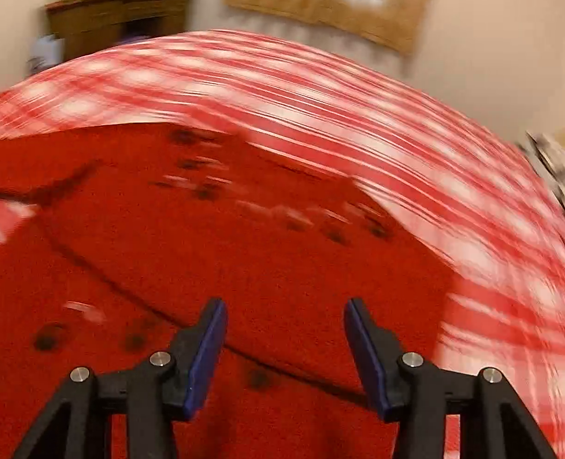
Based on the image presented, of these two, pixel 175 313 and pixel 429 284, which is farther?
pixel 429 284

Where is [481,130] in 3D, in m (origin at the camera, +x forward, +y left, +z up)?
(0.899, -0.810, 0.404)

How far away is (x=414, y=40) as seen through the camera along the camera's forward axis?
57.82 inches

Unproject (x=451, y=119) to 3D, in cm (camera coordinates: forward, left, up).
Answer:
(82.7, -60.2, 39.3)

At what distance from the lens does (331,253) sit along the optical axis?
9.86 inches

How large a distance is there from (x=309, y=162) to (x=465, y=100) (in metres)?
1.989

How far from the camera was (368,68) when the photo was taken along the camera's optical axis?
1.084 meters

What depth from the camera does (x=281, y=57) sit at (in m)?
0.789

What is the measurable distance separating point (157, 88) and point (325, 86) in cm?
41.1

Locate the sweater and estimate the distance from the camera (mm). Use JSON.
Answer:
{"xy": [234, 245], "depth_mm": 234}

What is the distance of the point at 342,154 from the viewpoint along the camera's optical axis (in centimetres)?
39.9

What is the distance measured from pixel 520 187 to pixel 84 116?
3.249 ft

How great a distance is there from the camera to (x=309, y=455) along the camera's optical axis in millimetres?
131

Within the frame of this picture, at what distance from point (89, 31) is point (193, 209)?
6.157 feet

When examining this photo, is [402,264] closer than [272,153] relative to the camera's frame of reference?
Yes

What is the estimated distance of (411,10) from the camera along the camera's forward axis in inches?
52.43

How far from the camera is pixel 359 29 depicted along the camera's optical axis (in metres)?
1.564

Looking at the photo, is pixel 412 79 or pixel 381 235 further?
pixel 412 79
